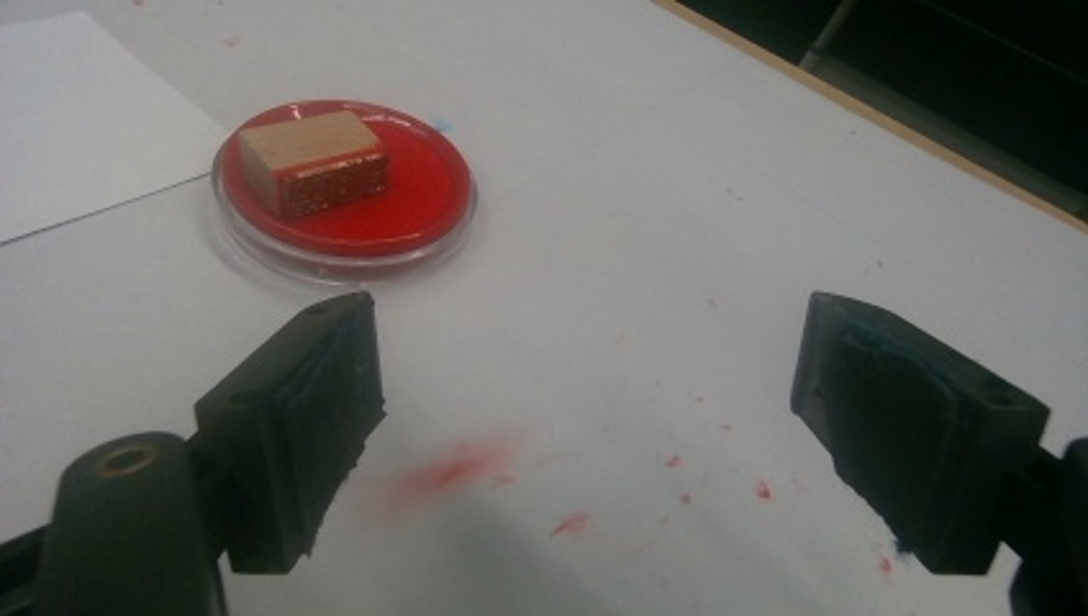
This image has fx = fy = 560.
- Width across the small wooden block, please. In m, please.
- 0.038 m
